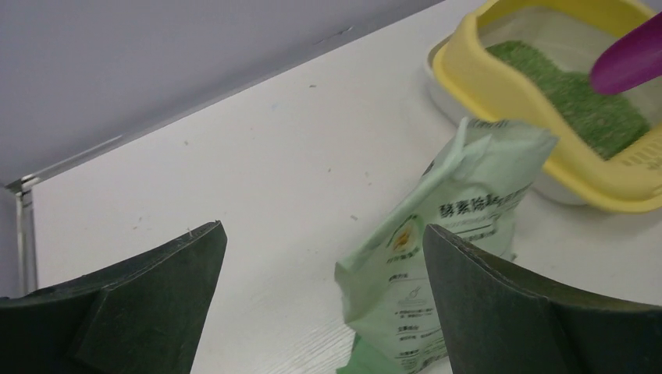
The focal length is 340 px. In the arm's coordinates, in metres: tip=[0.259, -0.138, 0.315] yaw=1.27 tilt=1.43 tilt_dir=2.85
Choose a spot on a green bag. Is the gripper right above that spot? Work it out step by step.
Green bag: pixel (481, 173)
Where the gripper would land: (348, 301)
Error right in the picture ≈ 0.113 m
Error up in the picture ≈ 0.093 m
Picture right, in the arm's axes = (cos(yaw), sin(yaw)) = (cos(1.27), sin(1.27)) = (0.296, 0.955)
Picture up, in the arm's axes = (-sin(yaw), cos(yaw)) = (-0.955, 0.296)
Move = error right × picture right + error up × picture up = 0.113 × (0.296, 0.955) + 0.093 × (-0.955, 0.296) = (-0.055, 0.135) m
Target = tip + move = (0.259, -0.138) + (-0.055, 0.135) = (0.204, -0.003) m
Distance to move = √((-0.055)² + 0.135²) = 0.146 m
Lined up (within 0.02 m)? 0.146 ≥ 0.02, so no
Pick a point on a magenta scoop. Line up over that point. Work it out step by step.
Magenta scoop: pixel (628, 65)
Where the gripper would land: (348, 301)
Error right in the picture ≈ 0.313 m
Error up in the picture ≈ 0.248 m
Picture right, in the arm's axes = (cos(yaw), sin(yaw)) = (cos(1.27), sin(1.27)) = (0.296, 0.955)
Picture up, in the arm's axes = (-sin(yaw), cos(yaw)) = (-0.955, 0.296)
Move = error right × picture right + error up × picture up = 0.313 × (0.296, 0.955) + 0.248 × (-0.955, 0.296) = (-0.144, 0.372) m
Target = tip + move = (0.259, -0.138) + (-0.144, 0.372) = (0.115, 0.234) m
Distance to move = √((-0.144)² + 0.372²) = 0.399 m
Lined up already (within 0.02 m)? 0.399 ≥ 0.02, so no
